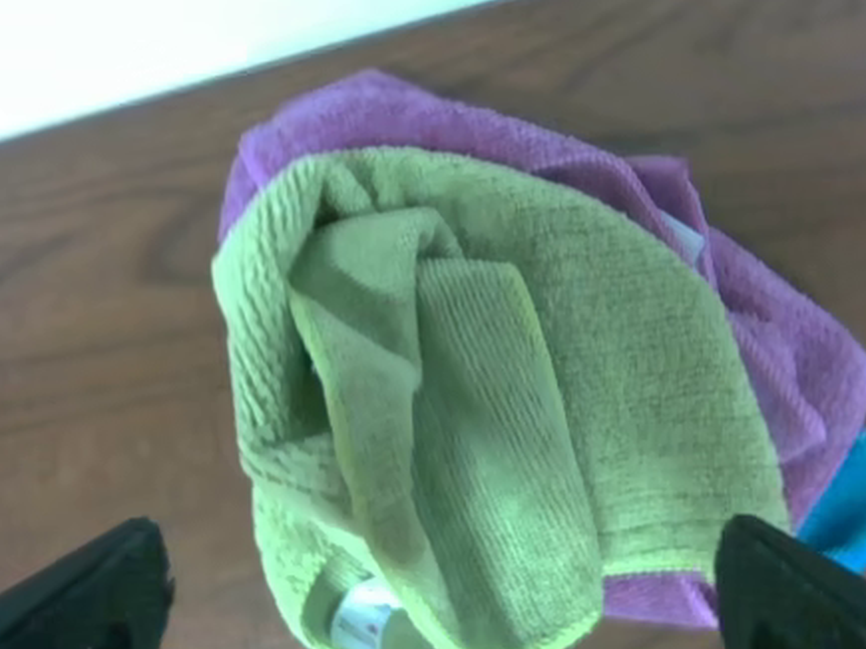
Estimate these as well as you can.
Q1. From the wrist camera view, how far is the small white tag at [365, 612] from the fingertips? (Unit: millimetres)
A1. Looks like 108 mm.

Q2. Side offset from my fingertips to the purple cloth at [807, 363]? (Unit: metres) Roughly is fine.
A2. Close to 0.12 m right.

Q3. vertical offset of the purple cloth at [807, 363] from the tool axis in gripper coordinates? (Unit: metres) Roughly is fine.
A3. The gripper should go 0.02 m down.

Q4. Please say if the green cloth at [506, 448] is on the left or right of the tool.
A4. Right, as far as I can tell.

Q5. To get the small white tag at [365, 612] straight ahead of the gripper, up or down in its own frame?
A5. Move down.

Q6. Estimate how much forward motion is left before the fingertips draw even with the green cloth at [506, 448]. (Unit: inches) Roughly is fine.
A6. 3 in more.

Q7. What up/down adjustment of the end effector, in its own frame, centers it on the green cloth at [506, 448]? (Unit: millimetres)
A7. Go 29 mm down.

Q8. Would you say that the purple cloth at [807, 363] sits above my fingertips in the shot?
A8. Yes.

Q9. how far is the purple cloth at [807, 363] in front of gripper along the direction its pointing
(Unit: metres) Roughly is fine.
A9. It's 0.11 m.

